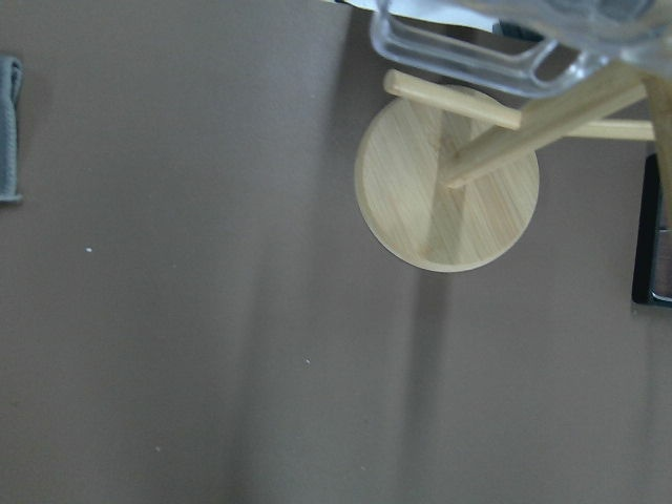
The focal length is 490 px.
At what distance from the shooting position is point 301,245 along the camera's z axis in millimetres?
375

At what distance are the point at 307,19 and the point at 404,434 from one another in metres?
0.336

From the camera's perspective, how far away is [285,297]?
1.218 feet

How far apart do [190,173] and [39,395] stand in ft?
0.629

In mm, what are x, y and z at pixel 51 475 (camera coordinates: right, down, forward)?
(-203, 160, 343)

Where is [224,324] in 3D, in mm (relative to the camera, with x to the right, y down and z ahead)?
(-85, 56, 364)

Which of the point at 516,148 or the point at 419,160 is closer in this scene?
the point at 516,148

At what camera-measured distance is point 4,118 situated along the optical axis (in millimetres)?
345

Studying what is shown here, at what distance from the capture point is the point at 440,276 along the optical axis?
1.273ft

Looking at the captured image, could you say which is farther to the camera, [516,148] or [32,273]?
[32,273]

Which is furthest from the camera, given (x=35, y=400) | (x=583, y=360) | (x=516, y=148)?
(x=583, y=360)

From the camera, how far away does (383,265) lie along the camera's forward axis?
15.06 inches

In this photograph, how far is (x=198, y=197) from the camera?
36.8 centimetres

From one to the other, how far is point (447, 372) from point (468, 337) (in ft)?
0.106

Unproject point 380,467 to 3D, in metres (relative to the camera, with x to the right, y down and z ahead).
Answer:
(0.033, 0.167, 0.372)

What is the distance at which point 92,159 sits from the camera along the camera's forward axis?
0.361 meters

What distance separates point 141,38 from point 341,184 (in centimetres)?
18.9

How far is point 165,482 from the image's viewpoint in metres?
0.352

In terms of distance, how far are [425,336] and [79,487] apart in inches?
10.86

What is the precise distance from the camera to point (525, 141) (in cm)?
26.4

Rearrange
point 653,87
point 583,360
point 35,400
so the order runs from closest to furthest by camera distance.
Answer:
1. point 653,87
2. point 35,400
3. point 583,360

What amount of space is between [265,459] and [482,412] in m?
0.172
